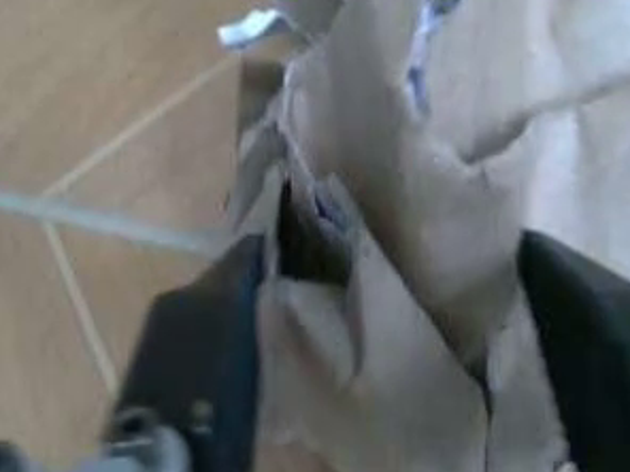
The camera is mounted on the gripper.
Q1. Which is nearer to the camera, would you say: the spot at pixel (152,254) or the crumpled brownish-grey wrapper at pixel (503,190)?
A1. the crumpled brownish-grey wrapper at pixel (503,190)

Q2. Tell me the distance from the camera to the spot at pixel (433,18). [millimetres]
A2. 131 mm

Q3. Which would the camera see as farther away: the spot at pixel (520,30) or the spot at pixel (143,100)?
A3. the spot at pixel (143,100)

